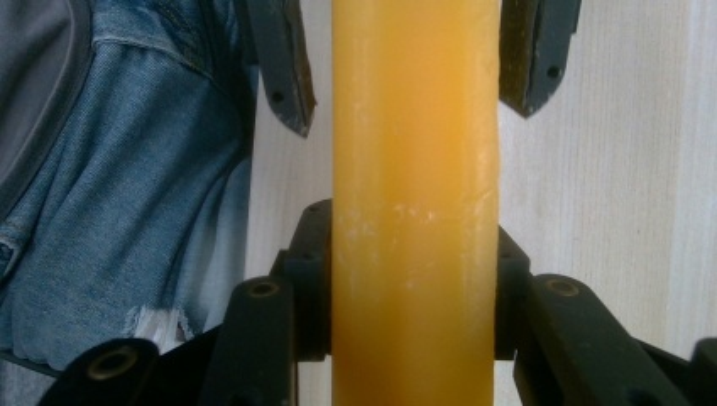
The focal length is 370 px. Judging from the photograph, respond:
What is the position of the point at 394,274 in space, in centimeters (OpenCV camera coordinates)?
(0.7, 1.3, 6.6)

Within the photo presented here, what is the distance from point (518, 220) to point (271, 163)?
118 mm

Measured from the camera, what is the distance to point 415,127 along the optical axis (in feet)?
0.208

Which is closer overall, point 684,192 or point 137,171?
point 684,192

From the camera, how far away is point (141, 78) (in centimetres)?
18.5

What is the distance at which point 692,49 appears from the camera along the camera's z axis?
0.538ft

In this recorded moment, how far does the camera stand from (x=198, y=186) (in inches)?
8.66

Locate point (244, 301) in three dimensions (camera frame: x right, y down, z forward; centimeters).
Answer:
(-2.0, 1.8, 6.6)

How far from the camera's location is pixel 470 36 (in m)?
0.063

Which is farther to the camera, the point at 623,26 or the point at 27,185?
the point at 27,185

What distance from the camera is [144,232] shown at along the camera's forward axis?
211mm

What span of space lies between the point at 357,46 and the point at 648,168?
0.553ft

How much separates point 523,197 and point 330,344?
12.9 centimetres

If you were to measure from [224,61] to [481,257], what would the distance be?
0.652ft

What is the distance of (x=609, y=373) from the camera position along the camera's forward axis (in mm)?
49

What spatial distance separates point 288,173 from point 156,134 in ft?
0.285

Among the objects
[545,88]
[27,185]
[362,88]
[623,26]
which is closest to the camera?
[362,88]

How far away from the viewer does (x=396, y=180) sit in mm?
65

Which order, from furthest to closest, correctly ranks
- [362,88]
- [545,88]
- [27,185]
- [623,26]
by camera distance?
[27,185], [623,26], [545,88], [362,88]

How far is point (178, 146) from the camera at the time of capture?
0.210 metres

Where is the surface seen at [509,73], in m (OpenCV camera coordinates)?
(0.043, -0.037, 0.104)

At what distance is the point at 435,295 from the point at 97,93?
7.62 inches
